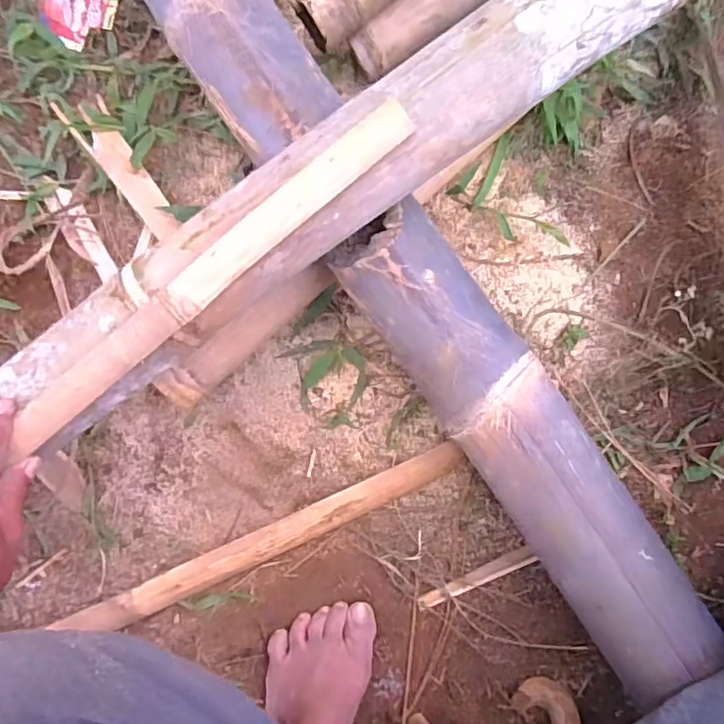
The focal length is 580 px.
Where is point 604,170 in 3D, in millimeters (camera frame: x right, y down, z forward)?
(263, -206, 617)

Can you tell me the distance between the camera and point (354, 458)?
2.005ft

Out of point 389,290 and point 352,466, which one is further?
point 352,466

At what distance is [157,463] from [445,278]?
36.9 cm

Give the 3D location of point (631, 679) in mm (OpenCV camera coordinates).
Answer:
(226, 266, 463)

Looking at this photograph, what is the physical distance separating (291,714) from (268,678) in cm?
4.7

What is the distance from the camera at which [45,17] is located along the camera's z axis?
0.686m

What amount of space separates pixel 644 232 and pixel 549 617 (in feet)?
1.350

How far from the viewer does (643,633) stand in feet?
1.473

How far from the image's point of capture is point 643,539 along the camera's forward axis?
0.460 metres

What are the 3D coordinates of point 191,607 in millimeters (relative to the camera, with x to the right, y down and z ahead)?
(-171, 250, 601)

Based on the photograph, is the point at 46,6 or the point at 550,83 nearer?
the point at 550,83

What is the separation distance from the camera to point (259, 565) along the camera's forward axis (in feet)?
1.925

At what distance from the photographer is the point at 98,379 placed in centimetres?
44.6

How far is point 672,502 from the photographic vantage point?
0.557m

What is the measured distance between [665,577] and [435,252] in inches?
12.83

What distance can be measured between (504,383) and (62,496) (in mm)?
473

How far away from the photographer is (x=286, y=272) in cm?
46.6

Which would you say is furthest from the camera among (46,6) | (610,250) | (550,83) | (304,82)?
(46,6)

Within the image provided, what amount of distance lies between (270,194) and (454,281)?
6.27 inches

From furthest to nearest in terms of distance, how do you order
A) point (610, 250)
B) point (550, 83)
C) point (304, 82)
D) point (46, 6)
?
1. point (46, 6)
2. point (610, 250)
3. point (304, 82)
4. point (550, 83)

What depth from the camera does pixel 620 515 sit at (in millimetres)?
456

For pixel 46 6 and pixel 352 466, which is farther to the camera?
pixel 46 6
